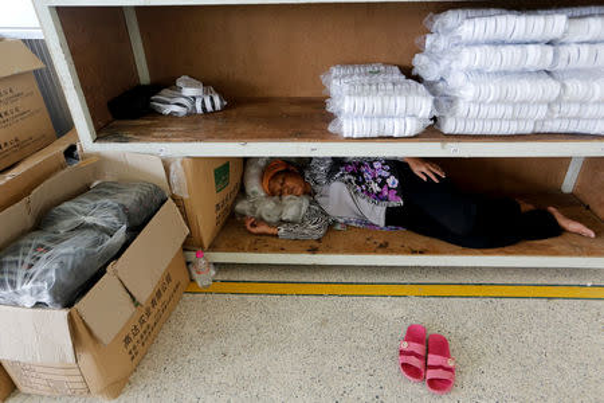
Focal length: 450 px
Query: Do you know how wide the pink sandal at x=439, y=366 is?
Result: roughly 0.09 m
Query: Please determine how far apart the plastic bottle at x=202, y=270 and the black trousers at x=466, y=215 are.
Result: roughly 1.15 m
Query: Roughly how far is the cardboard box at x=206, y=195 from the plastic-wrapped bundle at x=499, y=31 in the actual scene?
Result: roughly 1.26 m
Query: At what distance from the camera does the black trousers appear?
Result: roughly 1.88 m
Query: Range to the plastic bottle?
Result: roughly 1.95 m
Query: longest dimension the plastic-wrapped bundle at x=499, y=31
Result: roughly 0.48 m
